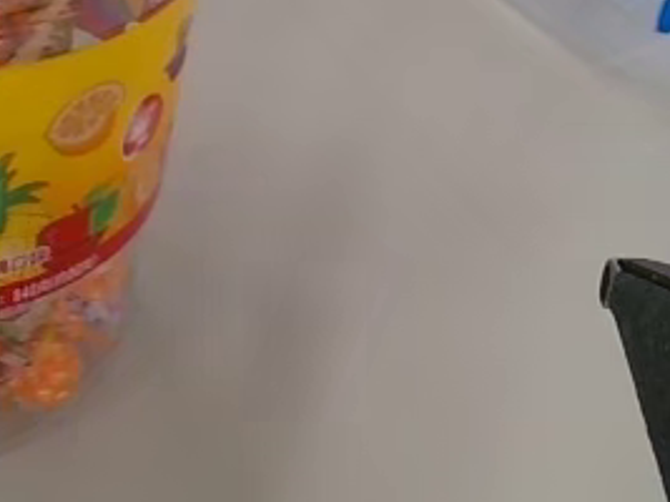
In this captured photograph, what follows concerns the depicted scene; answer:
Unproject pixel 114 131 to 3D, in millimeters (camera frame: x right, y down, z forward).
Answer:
(-48, -26, 208)

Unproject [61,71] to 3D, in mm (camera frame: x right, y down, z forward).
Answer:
(-52, -34, 182)

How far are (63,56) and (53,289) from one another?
0.071 m

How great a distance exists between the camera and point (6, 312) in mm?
226

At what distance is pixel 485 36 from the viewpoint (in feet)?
1.663

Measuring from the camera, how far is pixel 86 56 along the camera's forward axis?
18.5 cm

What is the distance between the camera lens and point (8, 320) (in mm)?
232

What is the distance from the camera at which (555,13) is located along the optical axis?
52.6cm

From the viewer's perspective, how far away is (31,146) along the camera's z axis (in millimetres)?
192

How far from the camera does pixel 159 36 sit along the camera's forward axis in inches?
7.92

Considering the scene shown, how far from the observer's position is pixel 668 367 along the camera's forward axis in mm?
95

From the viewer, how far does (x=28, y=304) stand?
0.230 m

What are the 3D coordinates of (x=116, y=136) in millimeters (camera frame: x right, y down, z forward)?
(-48, -25, 210)
